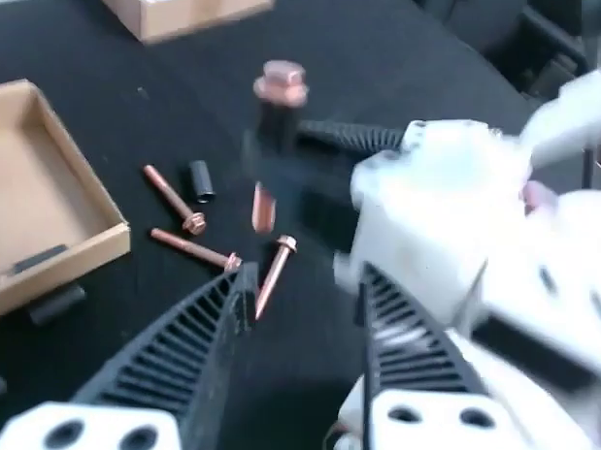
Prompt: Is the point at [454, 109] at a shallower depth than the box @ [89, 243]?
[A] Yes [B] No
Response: B

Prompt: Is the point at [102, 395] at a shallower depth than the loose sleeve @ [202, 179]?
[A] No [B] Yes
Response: B

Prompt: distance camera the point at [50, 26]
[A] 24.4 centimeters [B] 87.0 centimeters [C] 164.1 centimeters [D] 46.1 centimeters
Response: D

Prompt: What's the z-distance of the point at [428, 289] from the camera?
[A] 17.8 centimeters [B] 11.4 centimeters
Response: A

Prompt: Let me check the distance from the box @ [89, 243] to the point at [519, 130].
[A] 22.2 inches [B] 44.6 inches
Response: A

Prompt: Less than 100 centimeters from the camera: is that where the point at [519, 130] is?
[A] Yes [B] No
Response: A

